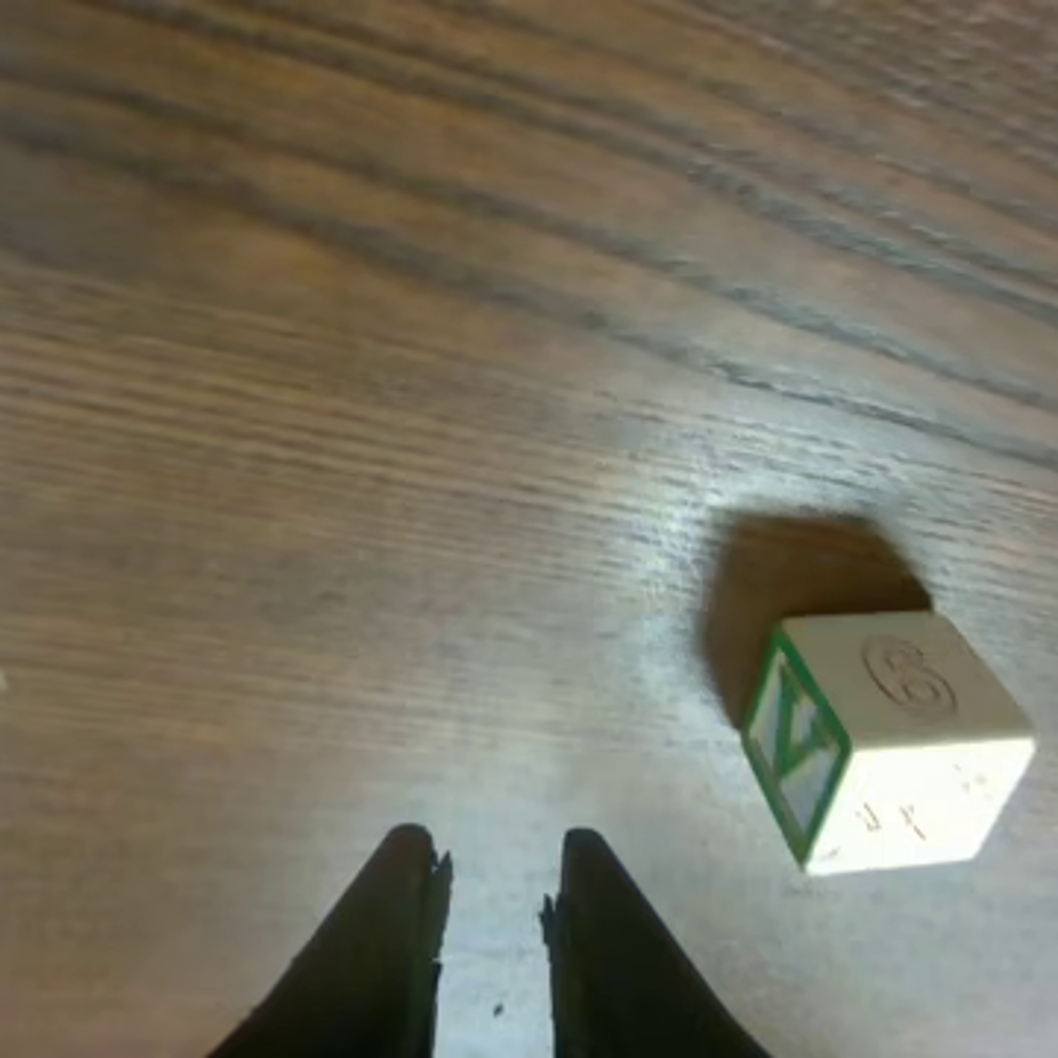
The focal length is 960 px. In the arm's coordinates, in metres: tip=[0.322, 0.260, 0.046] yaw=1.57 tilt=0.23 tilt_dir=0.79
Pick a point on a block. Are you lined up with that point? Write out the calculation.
Block: pixel (889, 736)
Where the gripper would land: (430, 556)
Offset right in the image ≈ 0.063 m
Offset up in the image ≈ -0.019 m
Image right, in the arm's axes = (cos(yaw), sin(yaw)) = (cos(1.57), sin(1.57)) = (0.001, 1.000)
Image up, in the arm's axes = (-sin(yaw), cos(yaw)) = (-1.000, 0.001)
Move = offset right · image right + offset up · image up = 0.063 · (0.001, 1.000) + (-0.019) · (-1.000, 0.001) = (0.019, 0.063) m
Target = tip + move = (0.322, 0.260) + (0.019, 0.063) = (0.341, 0.323) m
Distance to move = √(0.019² + 0.063²) = 0.066 m
Lined up (within 0.02 m)? 0.066 ≥ 0.02, so no
